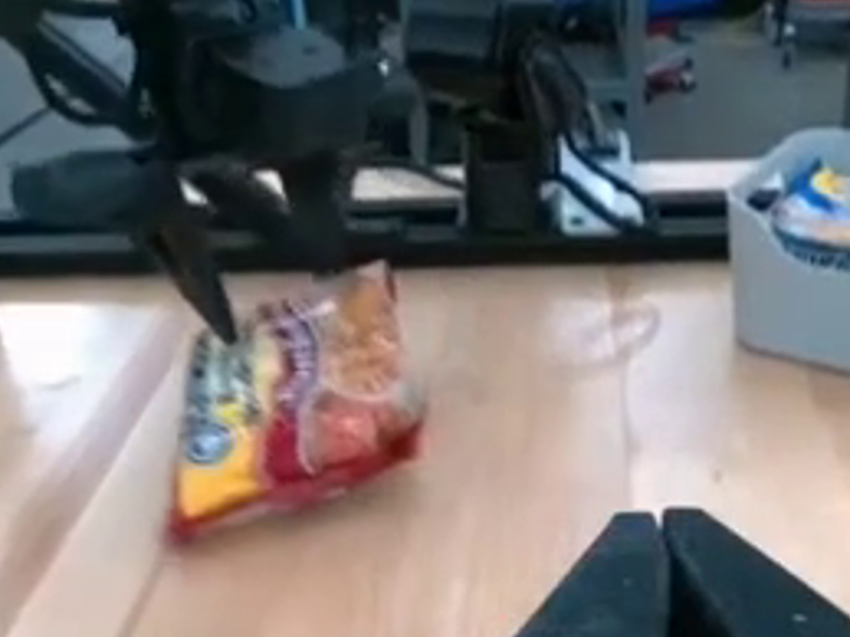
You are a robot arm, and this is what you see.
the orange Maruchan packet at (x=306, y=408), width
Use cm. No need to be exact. Approximately 10 centimetres.
